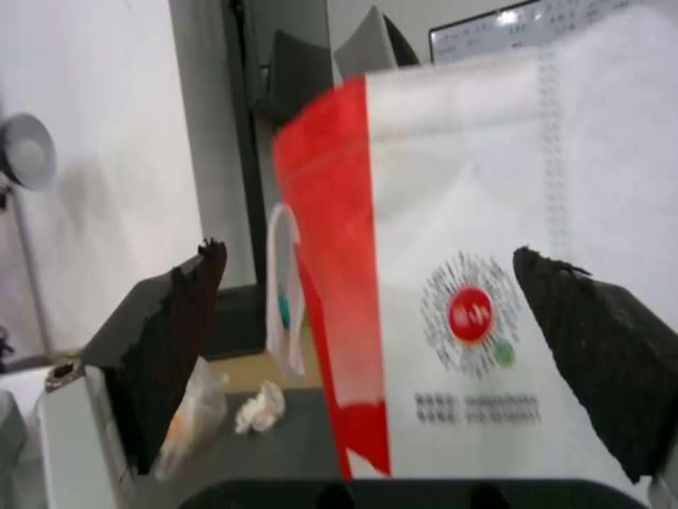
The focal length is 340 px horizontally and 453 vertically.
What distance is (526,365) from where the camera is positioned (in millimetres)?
167

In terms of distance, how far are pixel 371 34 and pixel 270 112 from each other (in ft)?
2.947

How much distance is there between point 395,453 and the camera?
7.37 inches

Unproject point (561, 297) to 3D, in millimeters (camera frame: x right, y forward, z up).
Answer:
(64, 99, -9)

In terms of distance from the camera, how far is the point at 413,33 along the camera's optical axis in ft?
8.229

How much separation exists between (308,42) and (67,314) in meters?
1.021

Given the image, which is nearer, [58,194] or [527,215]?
[527,215]

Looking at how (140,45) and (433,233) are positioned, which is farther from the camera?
(140,45)

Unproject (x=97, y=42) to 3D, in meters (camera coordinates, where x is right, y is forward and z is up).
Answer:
(-0.591, 0.830, 0.388)

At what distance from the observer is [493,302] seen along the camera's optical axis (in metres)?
0.170

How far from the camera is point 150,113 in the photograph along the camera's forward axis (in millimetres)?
834

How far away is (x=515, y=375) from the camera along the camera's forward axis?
0.553 ft

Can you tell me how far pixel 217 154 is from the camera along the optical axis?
0.928 meters

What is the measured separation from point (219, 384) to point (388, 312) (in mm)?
407

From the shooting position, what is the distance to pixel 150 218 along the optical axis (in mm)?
877

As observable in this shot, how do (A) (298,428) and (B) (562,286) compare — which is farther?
(A) (298,428)

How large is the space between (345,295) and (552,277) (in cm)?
11.9

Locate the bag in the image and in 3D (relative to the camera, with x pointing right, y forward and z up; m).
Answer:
(495,233), at (0.076, 0.169, 0.008)
